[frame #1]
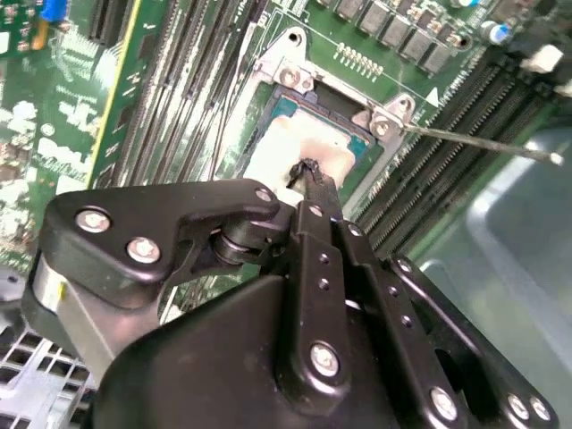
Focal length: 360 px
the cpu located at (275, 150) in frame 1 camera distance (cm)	16.3
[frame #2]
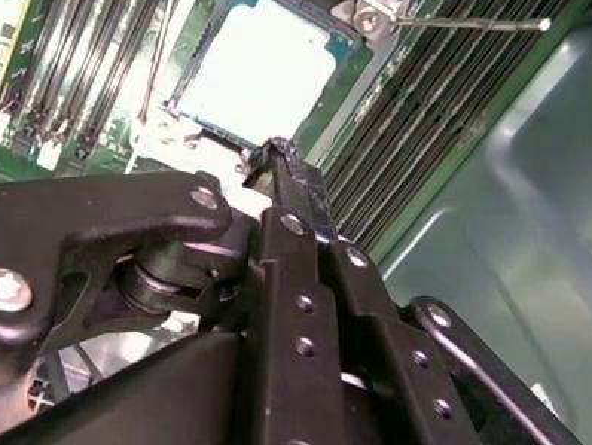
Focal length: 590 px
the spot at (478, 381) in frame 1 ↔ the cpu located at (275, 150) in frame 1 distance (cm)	11.5
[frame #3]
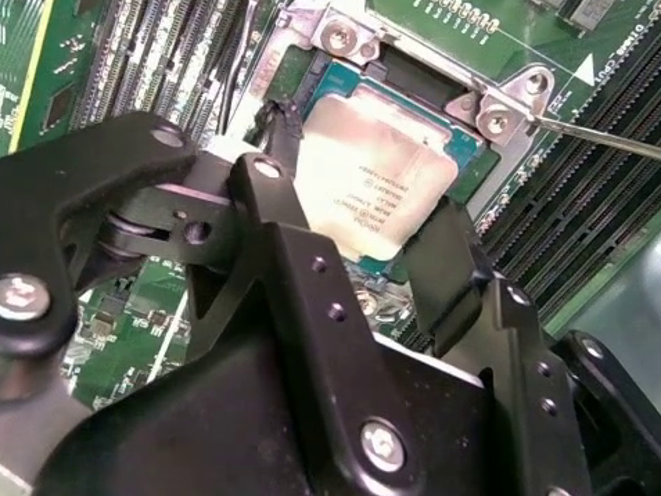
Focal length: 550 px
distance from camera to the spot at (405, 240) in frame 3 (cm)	16.4
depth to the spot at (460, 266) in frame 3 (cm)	13.3
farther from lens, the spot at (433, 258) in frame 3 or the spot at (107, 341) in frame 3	spot at (107, 341) in frame 3
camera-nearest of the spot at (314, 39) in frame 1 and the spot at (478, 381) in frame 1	spot at (478, 381) in frame 1
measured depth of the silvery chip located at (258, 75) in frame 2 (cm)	21.5
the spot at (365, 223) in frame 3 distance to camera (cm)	15.9
